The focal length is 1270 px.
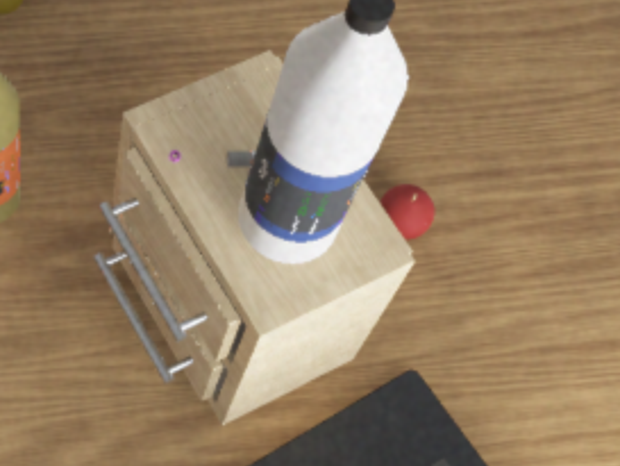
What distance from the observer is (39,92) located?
1412 mm

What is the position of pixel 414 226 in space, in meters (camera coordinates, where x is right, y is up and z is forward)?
(0.107, 0.007, 1.377)

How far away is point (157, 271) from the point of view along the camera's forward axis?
122.2 centimetres

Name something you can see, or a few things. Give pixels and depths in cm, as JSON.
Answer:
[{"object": "bottle", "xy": [323, 128], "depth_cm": 91.4}]

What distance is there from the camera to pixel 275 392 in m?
1.281

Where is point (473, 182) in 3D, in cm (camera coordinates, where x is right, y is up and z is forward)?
(17.8, 5.6, 146.6)

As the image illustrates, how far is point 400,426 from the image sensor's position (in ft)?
4.283

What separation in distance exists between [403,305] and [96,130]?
38.6 centimetres

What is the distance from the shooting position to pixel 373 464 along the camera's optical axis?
50.45 inches

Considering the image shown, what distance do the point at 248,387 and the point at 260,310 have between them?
0.481ft

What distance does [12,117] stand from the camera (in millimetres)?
1176

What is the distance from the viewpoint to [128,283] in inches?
52.32

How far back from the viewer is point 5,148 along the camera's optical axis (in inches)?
47.46
